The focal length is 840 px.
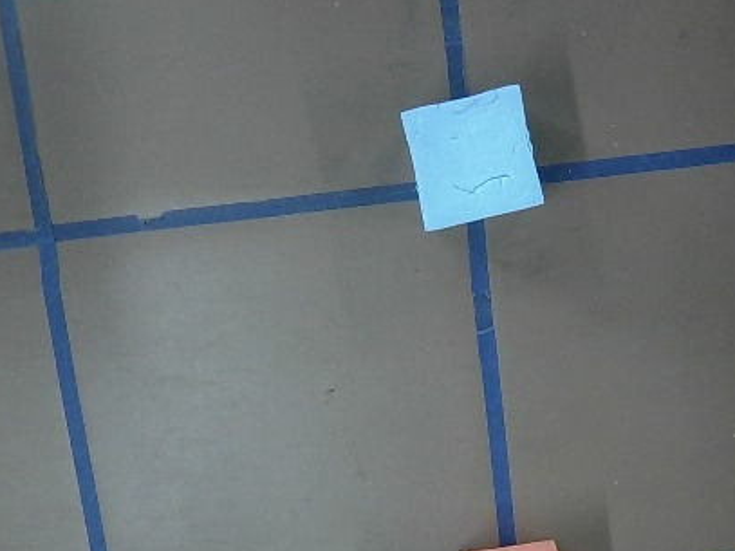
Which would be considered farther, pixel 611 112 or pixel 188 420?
pixel 188 420

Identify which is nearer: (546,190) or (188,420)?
(546,190)

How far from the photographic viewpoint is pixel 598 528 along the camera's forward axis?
47.8 cm

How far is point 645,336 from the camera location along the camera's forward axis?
1.526 ft

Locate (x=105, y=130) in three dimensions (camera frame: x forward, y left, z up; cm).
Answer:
(49.0, 14.5, 8.0)

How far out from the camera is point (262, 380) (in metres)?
0.493

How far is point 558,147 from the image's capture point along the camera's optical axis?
462mm

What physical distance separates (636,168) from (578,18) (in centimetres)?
8.7

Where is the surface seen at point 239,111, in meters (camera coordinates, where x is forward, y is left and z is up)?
(0.481, 0.070, 0.091)

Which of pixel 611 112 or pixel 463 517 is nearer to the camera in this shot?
pixel 611 112

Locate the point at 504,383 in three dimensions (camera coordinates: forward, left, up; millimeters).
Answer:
(477, -79, -62)

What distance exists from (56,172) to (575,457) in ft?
1.106

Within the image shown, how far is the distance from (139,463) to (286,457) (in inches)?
3.42

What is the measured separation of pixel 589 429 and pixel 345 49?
0.254m

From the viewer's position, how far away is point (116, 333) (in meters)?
0.500

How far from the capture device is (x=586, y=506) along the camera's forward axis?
47.8cm

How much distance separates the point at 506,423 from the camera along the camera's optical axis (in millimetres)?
479

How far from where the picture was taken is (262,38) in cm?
47.6

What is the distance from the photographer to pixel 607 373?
0.469m

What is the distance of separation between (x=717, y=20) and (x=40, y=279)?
405mm

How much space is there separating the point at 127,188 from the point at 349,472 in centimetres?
20.5
